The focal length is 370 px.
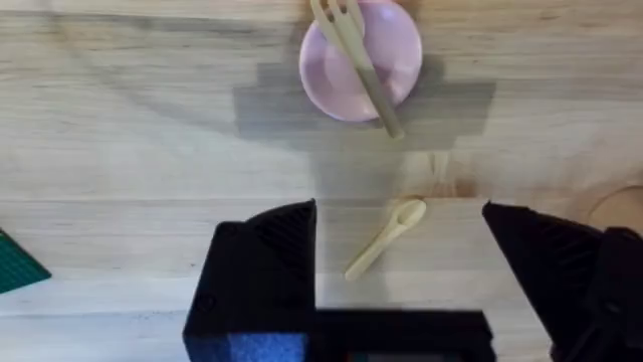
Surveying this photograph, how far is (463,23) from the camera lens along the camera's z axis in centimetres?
23.6

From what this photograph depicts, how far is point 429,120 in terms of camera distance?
0.275 meters

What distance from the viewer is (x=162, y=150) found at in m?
0.272

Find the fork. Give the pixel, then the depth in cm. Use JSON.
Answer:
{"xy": [358, 55], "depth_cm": 23.8}

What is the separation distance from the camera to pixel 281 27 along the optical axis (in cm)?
22.9

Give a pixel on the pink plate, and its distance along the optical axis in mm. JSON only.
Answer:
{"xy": [337, 69], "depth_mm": 244}

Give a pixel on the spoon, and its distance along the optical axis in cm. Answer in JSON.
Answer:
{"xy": [387, 236], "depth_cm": 33.5}

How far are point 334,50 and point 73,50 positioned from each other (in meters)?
0.163

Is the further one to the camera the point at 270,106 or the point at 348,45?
the point at 270,106

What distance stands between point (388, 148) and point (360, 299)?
0.180m

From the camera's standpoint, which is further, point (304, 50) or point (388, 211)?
point (388, 211)

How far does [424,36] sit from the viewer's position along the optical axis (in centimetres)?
24.0

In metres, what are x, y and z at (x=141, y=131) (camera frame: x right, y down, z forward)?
(-0.127, -0.038, 0.261)

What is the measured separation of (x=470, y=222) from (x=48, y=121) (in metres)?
0.347

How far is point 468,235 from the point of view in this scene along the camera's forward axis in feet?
1.142

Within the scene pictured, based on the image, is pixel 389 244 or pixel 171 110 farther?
pixel 389 244

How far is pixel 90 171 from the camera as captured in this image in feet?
0.908

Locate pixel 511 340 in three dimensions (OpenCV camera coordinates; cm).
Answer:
(24.0, 19.3, 45.5)

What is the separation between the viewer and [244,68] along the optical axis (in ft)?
0.795

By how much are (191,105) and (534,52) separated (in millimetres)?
240
